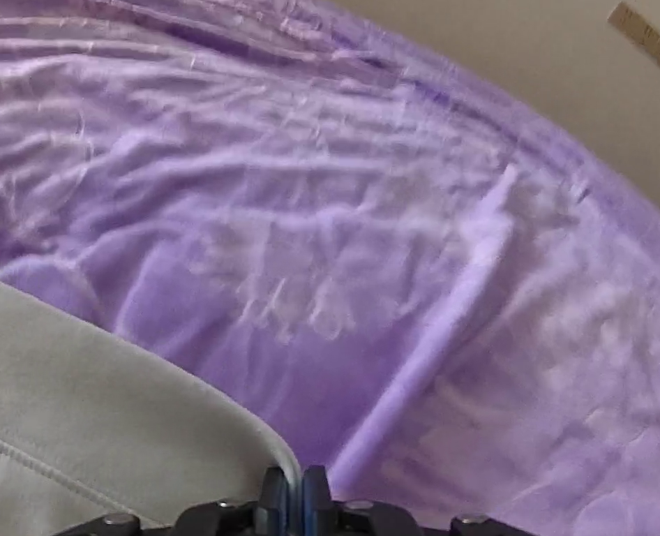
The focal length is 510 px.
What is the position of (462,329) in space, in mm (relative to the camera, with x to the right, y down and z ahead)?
(70, 31, 270)

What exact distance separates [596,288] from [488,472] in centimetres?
25.5

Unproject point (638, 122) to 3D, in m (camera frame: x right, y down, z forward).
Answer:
(0.952, -0.488, 1.383)

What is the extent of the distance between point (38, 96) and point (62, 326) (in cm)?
21.0

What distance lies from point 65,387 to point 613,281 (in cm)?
45.7

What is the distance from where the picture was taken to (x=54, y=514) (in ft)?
0.368

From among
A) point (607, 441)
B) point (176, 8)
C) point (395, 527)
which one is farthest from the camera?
point (176, 8)

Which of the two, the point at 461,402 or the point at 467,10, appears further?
the point at 467,10

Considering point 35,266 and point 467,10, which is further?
point 467,10

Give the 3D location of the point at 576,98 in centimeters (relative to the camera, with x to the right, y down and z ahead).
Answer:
(74.6, -53.9, 141.2)

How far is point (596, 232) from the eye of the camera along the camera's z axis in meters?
0.542

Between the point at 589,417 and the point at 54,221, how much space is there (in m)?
0.306

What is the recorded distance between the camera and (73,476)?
0.396ft

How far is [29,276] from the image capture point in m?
0.188

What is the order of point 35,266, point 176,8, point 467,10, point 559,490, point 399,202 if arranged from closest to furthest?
point 35,266, point 559,490, point 399,202, point 176,8, point 467,10

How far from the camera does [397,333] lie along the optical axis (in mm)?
251

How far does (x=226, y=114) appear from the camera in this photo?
1.167ft

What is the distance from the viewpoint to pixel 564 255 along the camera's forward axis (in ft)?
1.430

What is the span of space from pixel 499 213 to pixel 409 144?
106mm

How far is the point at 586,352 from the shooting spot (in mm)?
322

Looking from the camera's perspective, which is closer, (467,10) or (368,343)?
(368,343)

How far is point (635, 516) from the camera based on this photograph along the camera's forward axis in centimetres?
22.7

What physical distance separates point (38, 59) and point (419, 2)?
1360 millimetres
